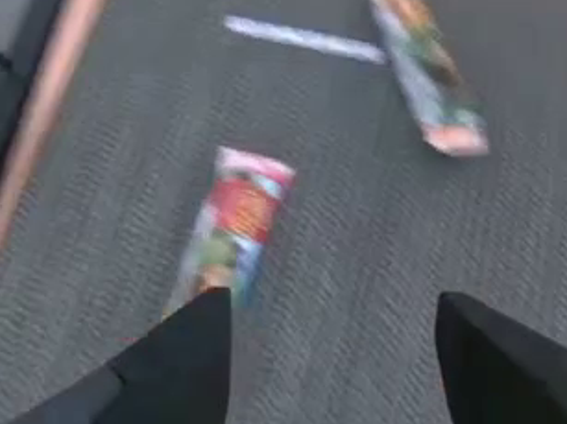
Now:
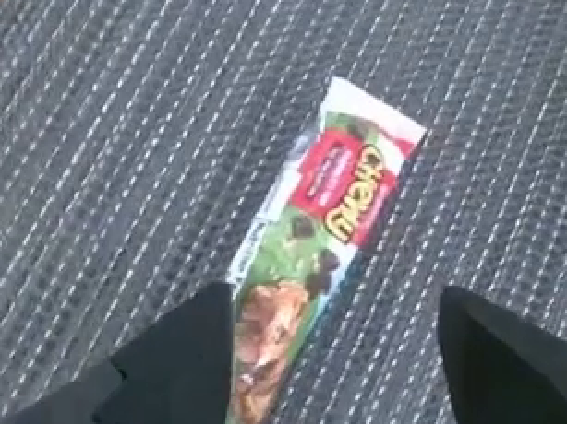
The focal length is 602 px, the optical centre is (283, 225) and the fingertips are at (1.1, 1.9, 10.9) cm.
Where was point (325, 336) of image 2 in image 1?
[249, 295]
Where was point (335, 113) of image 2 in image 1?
[225, 168]
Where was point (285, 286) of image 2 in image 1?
[211, 267]
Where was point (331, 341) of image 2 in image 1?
[253, 298]
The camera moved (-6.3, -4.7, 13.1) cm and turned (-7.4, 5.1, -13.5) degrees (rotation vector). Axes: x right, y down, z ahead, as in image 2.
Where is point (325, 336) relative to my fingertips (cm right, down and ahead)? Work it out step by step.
In image 1: (249, 295)
Lens distortion: small
Without the rotation = (249, 295) rotated by (7.4, -5.1, 13.5) degrees = (189, 202)
Disparity in x = 189 - 325 = -136 px
Pixels from centre = 189 - 283 = -94 px
Depth = (focal length × move right - pixels from centre × move ahead) / disparity = (602 × (-6.3) - (-94) × 13.1) / (-136) = (-3792.6 - (-1231.4)) / (-136) = -2561.2 / (-136) = 18.8 cm
Right of the camera = (x - centre x) × depth / focal length = (325 - 283) × 18.8 / 602 = 1.3 cm
Down from the camera = (y - centre y) × depth / focal length = (336 - 225) × 18.8 / 602 = 3.5 cm
Offset = (right, down, depth) - fingertips = (1.3, 3.5, 18.8) - (1.1, 1.9, 10.9) = (0.2, 1.6, 7.9) cm
Would the fingertips close on that exact spot? no
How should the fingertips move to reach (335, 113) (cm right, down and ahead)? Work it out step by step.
In image 1: (225, 168)
Lens distortion: small
Without the rotation = (225, 168) rotated by (7.4, -5.1, 13.5) degrees = (194, 69)
Disparity in x = 194 - 335 = -141 px
Pixels from centre = 194 - 283 = -89 px
Depth = (focal length × move right - pixels from centre × move ahead) / disparity = (602 × (-6.3) - (-89) × 13.1) / (-141) = (-3792.6 - (-1165.9)) / (-141) = -2626.7 / (-141) = 18.6 cm
Right of the camera = (x - centre x) × depth / focal length = (335 - 283) × 18.6 / 602 = 1.6 cm
Down from the camera = (y - centre y) × depth / focal length = (113 - 225) × 18.6 / 602 = -3.5 cm
Offset = (right, down, depth) - fingertips = (1.6, -3.5, 18.6) - (1.1, 1.9, 10.9) = (0.5, -5.4, 7.7) cm
Would the fingertips close on that exact spot? no
